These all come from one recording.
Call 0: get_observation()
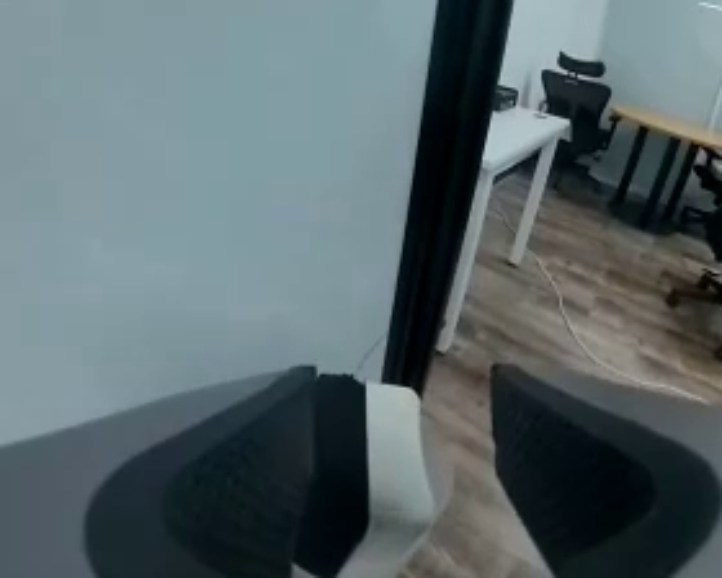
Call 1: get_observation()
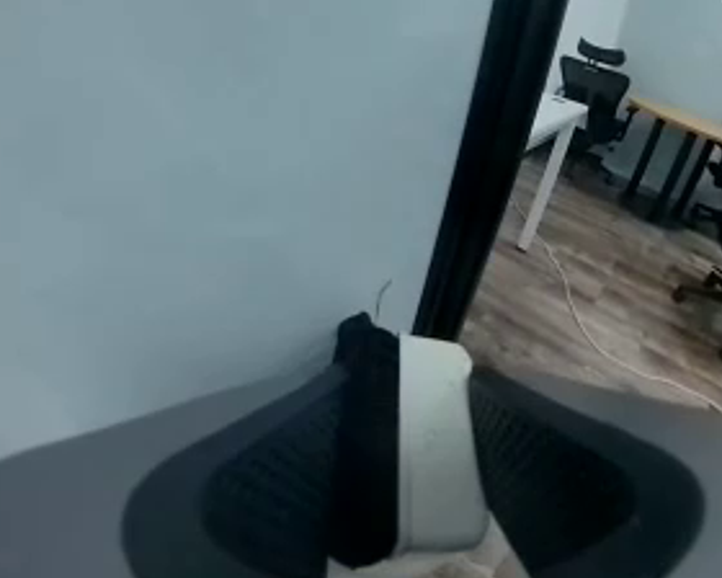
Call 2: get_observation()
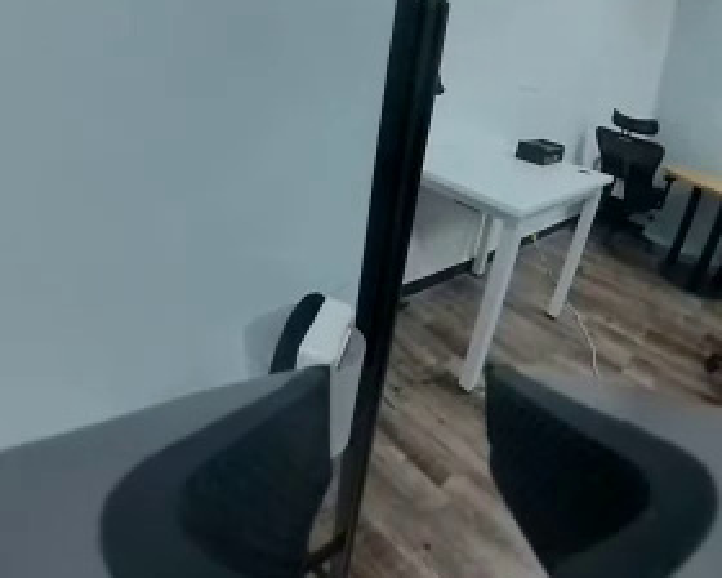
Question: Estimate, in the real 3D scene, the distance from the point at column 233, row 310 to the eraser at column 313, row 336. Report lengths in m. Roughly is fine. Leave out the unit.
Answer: 0.06

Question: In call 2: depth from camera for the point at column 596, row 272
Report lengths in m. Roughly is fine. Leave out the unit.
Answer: 2.38

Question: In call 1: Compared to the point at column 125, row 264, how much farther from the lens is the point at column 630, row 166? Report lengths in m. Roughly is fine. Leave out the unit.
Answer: 2.67

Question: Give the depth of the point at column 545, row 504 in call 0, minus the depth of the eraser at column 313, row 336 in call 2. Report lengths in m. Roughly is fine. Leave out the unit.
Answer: -0.15

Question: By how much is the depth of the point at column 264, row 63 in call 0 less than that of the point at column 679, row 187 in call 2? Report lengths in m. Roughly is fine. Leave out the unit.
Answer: 2.44

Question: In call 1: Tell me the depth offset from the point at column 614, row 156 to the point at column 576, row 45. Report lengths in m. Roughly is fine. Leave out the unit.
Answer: -0.43

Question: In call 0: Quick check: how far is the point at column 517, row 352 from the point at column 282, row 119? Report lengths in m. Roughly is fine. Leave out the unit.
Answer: 1.55

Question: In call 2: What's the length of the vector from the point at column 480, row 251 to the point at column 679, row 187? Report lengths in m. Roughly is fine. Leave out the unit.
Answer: 2.00

